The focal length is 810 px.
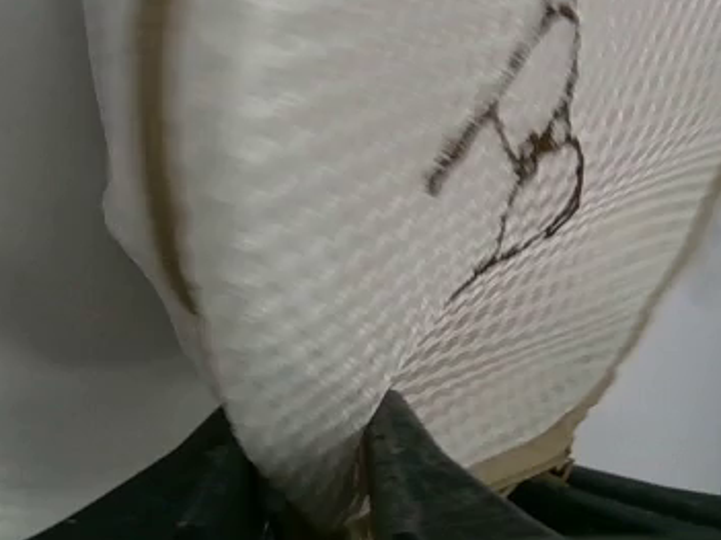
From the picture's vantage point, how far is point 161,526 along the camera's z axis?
8.3cm

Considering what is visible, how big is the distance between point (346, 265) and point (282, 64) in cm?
3.4

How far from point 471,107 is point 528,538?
10.0 centimetres

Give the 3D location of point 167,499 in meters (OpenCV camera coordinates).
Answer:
(-0.022, 0.026, 0.090)

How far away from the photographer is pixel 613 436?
45.9 centimetres

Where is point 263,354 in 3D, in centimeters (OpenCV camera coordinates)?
(-1.5, 1.3, 12.3)

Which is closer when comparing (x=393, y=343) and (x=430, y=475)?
(x=430, y=475)

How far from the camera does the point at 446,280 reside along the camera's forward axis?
15.9 cm

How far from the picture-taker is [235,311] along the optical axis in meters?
0.119

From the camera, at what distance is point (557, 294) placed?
0.608 ft

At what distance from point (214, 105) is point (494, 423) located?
9.6cm

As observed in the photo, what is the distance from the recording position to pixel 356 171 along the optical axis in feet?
0.450

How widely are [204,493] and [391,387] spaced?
58 mm

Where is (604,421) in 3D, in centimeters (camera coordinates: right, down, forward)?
(13.7, 8.5, 44.7)

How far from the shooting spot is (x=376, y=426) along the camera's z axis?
12.1 cm

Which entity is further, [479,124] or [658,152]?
[658,152]

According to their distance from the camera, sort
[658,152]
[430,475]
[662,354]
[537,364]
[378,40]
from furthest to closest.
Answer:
[662,354], [658,152], [537,364], [378,40], [430,475]

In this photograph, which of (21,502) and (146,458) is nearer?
(21,502)

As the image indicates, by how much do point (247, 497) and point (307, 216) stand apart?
4.4cm

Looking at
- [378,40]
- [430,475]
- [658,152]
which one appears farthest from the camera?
[658,152]

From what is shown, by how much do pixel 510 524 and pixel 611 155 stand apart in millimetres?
130

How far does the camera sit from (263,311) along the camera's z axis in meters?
0.122

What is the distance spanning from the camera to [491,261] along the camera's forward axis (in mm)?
169
